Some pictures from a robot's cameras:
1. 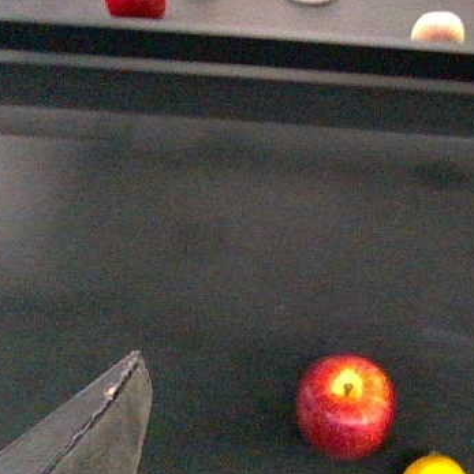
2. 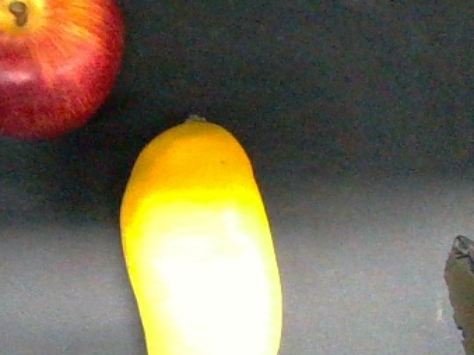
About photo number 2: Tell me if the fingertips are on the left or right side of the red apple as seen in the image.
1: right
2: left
1
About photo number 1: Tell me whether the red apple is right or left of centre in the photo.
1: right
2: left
1
